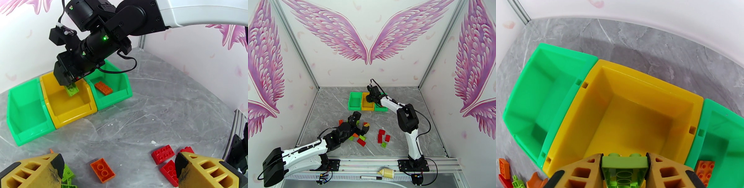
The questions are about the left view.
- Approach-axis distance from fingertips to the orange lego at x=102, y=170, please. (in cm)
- 8.2 cm
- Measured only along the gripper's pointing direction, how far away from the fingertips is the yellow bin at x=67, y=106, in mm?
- 258 mm
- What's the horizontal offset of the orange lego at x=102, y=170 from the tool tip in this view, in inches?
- 1.5 in left
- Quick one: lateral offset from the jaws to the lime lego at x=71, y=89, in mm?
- 120 mm left
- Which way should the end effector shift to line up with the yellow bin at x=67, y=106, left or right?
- left
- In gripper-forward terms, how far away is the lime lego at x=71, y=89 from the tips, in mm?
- 221 mm
